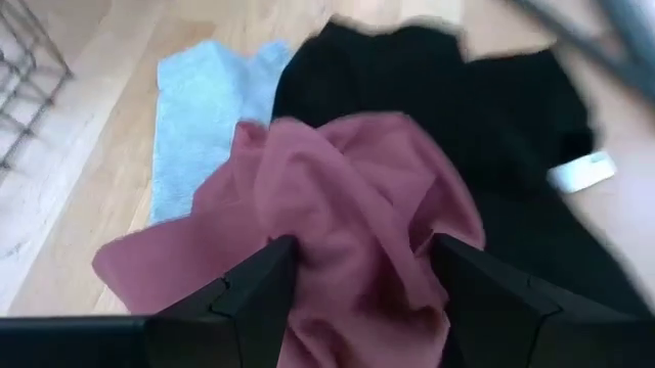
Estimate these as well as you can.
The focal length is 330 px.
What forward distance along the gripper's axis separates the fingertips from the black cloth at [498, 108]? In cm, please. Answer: 6.9
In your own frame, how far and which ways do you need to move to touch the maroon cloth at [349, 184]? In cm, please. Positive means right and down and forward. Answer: -0.4, -2.1, 0.1
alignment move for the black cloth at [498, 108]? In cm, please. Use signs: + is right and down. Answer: 7.2, -3.6
